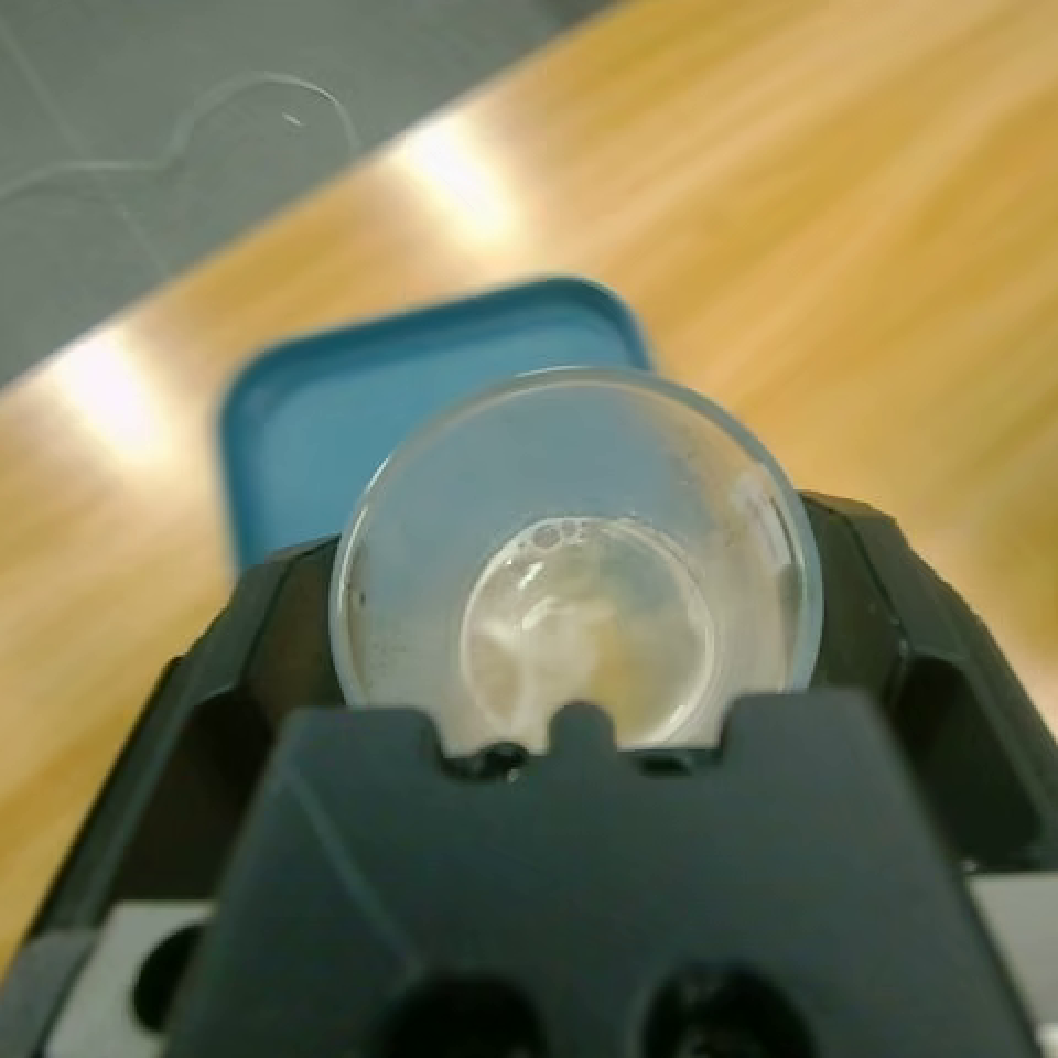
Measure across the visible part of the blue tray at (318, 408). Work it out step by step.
Real span ≈ 16.4 cm
Edge pixels: (226, 482), (600, 284)
Span in pixels = √((600 − 226)² + (482 − 284)²) = 423 px
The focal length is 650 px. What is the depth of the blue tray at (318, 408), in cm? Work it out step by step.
Distance = focal length × real span ÷ span in pixels = 650 × 16.4 ÷ 423 = 25.2 cm
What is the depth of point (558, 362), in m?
0.264
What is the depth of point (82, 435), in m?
0.264
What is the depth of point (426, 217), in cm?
28.6
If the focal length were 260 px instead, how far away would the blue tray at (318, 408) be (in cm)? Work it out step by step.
Distance = focal length × real span ÷ span in pixels = 260 × 16.4 ÷ 423 = 10.1 cm
